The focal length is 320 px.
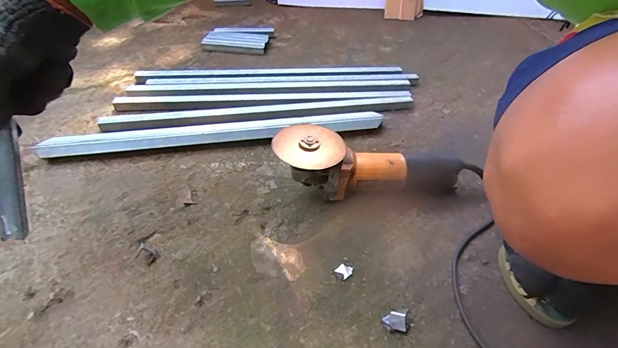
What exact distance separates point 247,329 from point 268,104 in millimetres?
427

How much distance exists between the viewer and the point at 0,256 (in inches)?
15.99

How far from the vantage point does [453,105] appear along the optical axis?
2.361 ft

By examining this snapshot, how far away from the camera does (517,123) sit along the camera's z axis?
0.167 meters

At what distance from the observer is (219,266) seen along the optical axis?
1.365 feet

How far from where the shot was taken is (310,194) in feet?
1.666

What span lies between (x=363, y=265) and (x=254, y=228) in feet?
0.519

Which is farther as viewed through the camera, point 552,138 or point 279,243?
point 279,243

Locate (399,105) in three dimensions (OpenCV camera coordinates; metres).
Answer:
(0.194, -0.146, 0.695)

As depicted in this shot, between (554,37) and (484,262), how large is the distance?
3.216ft

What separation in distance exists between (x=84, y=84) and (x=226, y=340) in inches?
25.09

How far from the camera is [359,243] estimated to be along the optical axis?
45.4cm

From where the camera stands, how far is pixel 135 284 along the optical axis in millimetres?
392

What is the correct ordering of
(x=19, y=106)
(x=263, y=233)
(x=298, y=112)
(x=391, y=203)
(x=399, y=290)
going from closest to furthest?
1. (x=19, y=106)
2. (x=399, y=290)
3. (x=263, y=233)
4. (x=391, y=203)
5. (x=298, y=112)

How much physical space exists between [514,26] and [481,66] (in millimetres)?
439

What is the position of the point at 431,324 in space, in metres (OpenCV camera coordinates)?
(0.142, 0.176, 0.378)

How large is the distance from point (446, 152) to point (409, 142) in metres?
0.068

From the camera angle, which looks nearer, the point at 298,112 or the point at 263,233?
the point at 263,233

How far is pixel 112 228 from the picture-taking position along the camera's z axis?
0.443 meters

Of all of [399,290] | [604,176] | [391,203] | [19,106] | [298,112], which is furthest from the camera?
[298,112]

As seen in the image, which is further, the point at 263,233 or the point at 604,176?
the point at 263,233

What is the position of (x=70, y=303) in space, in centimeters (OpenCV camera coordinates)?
(-27.2, 14.8, 37.0)

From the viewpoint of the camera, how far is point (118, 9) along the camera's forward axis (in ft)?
1.056
